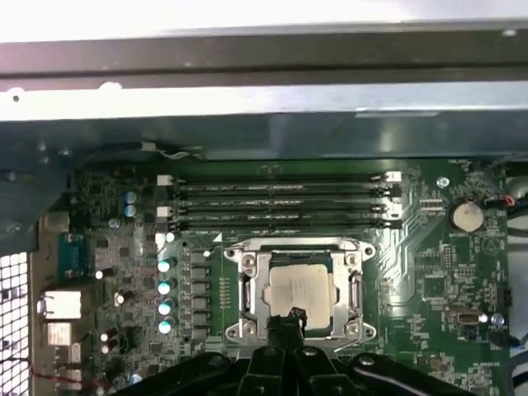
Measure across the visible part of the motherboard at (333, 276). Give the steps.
Actual size ≈ 30.7 cm
Opposite edges: (58, 276), (506, 277)
Size in pixels = √((506 - 58)² + (277 - 276)²) = 448 px
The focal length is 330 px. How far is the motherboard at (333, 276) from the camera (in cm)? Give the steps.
Distance from the camera = focal length × actual size / size in pixels = 330 × 30.7 / 448 = 22.6 cm
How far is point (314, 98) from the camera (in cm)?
7.6
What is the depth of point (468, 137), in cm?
16.1
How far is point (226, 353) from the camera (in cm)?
22.7
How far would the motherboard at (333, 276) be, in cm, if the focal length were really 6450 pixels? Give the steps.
Distance from the camera = focal length × actual size / size in pixels = 6450 × 30.7 / 448 = 442.0 cm
